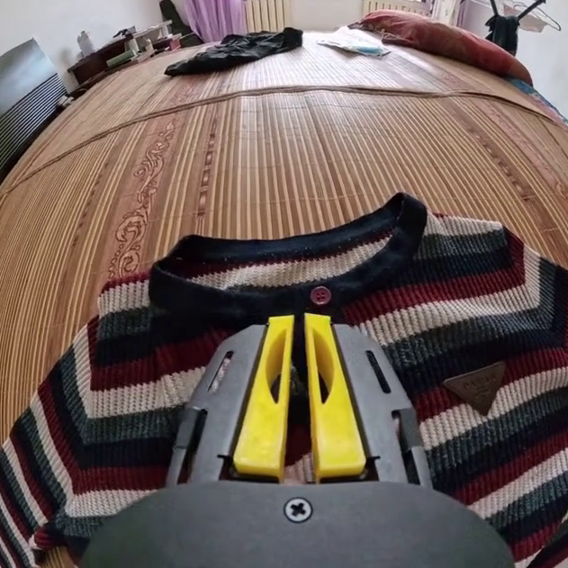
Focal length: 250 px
### Depth to the spot at pixel (141, 196), please. I need it in inches. Roughly is fine. Don't use digits.
thirteen inches

### Depth to the spot at pixel (503, 213), please. I need it in inches. Roughly is fine. Don't use digits.
eleven inches

### Distance from camera: which is greater, the spot at pixel (112, 274) or the spot at pixel (319, 172)?
the spot at pixel (319, 172)

### How much distance separates the camera from the spot at pixel (398, 153), in inches? Roughly is fine. Don't use digits.
thirteen inches

### What's the depth of the spot at pixel (419, 135) in this frame, in inches? Roughly is fine. Don't use digits.
fourteen inches

### How far are the spot at pixel (398, 153) and the spot at pixel (503, 213) from each other, in inches? Roughly is fine. Don't use digits.
seven inches

### The spot at pixel (307, 134) is how far from the camera, in inches? Roughly is fine. Don't use digits.
fourteen inches

